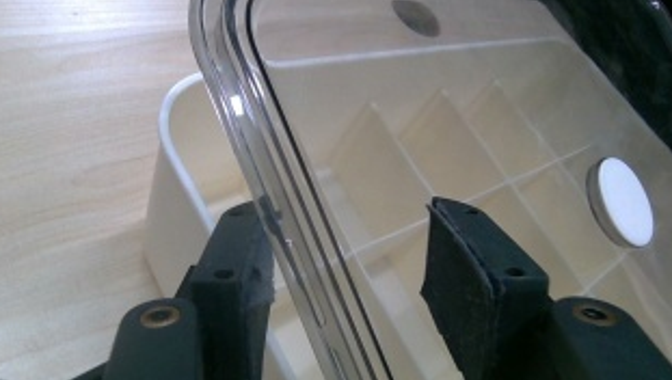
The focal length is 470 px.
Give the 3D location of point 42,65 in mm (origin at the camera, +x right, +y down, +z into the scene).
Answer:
(-135, -57, 208)

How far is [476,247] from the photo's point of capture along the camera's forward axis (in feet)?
0.274

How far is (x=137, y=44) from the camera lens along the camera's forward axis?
0.242 meters

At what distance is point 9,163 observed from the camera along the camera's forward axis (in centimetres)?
17.9

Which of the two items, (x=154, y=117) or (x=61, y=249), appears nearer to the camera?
(x=61, y=249)

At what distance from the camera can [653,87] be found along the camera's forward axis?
11.48 inches

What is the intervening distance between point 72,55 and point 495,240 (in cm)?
21.8

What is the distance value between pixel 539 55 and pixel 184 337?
285 millimetres

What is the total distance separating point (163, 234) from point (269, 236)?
0.080 meters

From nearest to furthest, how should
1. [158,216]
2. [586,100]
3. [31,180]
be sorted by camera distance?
1. [158,216]
2. [31,180]
3. [586,100]

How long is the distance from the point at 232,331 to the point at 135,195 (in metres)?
0.145

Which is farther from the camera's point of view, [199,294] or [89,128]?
[89,128]

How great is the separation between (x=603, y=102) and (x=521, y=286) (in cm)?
27.2

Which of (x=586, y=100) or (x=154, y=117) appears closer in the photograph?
(x=154, y=117)

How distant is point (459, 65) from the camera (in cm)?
25.2

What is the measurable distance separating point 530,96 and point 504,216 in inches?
3.47

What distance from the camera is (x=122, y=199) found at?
19.4 centimetres

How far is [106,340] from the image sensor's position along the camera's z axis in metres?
0.163

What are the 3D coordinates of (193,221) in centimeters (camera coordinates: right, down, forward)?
(-3.6, 0.8, 11.6)

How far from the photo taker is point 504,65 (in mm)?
273

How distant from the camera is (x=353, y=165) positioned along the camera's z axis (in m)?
0.233

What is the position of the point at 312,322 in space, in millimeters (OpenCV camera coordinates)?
(-5, 25, 88)

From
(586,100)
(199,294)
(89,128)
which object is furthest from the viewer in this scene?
(586,100)
